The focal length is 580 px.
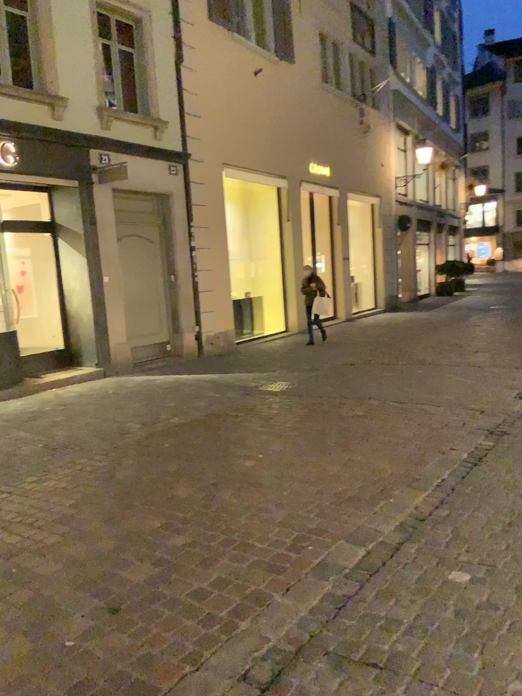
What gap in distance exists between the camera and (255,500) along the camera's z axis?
352 cm

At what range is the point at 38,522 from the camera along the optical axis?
3.38 m

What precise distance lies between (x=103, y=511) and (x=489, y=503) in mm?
2273

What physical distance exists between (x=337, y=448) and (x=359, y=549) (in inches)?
65.3

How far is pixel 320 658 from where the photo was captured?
6.72ft

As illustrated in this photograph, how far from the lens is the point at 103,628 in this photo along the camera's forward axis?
2287 mm

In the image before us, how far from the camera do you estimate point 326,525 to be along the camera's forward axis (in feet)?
10.3

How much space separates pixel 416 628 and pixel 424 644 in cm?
10

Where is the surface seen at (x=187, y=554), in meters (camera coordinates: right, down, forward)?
(-0.36, 1.06, 2.86)

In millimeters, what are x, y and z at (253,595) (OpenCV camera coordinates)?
(-30, 1095, 2471)

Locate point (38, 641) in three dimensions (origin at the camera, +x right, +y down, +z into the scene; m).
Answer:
(-0.86, 1.16, 2.22)

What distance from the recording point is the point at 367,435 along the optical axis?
4.81 m

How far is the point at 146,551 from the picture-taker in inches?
115

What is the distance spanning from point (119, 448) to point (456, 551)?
2.90m

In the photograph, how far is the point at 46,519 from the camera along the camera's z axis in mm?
3416

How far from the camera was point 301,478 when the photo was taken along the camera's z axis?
3859mm
